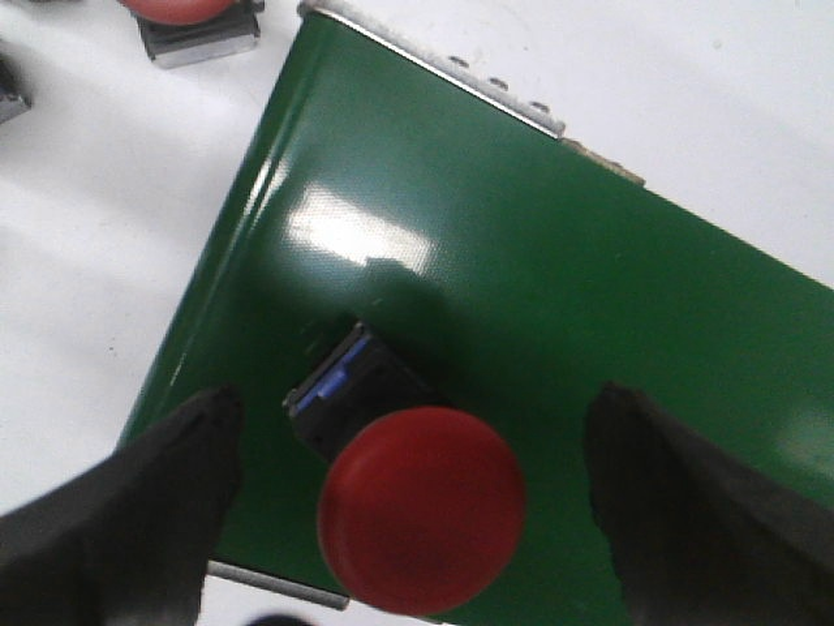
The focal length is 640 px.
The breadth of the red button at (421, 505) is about 40 millimetres.
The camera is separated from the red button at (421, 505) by 122 millimetres.
